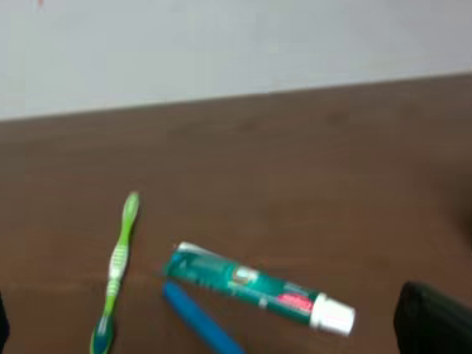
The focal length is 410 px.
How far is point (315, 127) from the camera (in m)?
0.507
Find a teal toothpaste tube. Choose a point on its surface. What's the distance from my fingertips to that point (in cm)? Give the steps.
Where the fingertips would meet: pixel (186, 305), depth ≈ 9.5 cm
Teal toothpaste tube: pixel (196, 266), depth ≈ 31.5 cm
Forward = object depth - fingertip depth = 31.5 - 9.5 = 22.0 cm
Right of the fingertips ≈ 0.6 cm
Down from the fingertips ≈ 4.7 cm
Total distance = √(forward² + right² + down²) = √(22.0² + 0.6² + 4.7²) = 22.5 cm
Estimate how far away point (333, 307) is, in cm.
26.3
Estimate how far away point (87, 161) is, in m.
0.497
